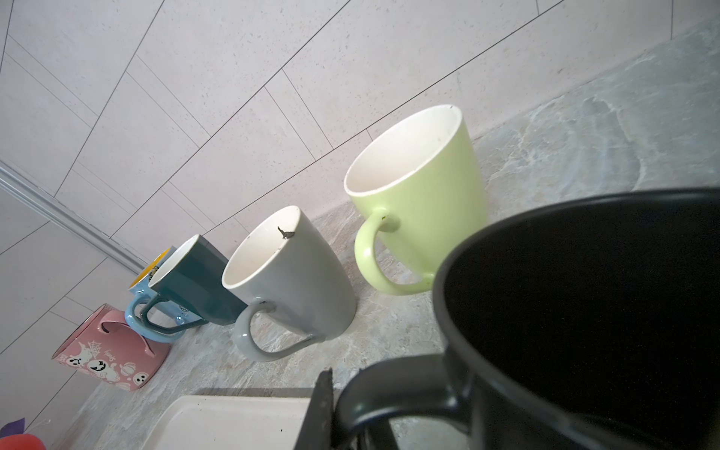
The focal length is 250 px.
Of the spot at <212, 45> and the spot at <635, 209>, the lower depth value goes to the spot at <635, 209>.
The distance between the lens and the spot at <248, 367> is 281 millimetres.
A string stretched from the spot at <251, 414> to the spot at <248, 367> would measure 61 millimetres.
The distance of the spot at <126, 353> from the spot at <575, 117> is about 637 millimetres.
